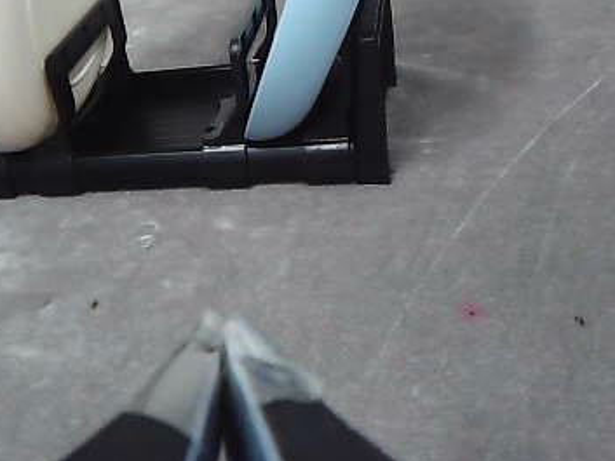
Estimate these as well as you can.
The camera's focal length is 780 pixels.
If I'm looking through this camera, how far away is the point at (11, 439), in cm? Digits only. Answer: 28.5
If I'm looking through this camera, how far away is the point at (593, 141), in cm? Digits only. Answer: 39.0
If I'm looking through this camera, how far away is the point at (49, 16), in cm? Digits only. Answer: 37.7
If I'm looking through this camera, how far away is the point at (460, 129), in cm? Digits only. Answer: 41.7
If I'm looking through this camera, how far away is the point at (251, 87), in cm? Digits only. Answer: 41.5
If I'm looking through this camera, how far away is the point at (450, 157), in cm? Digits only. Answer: 39.7
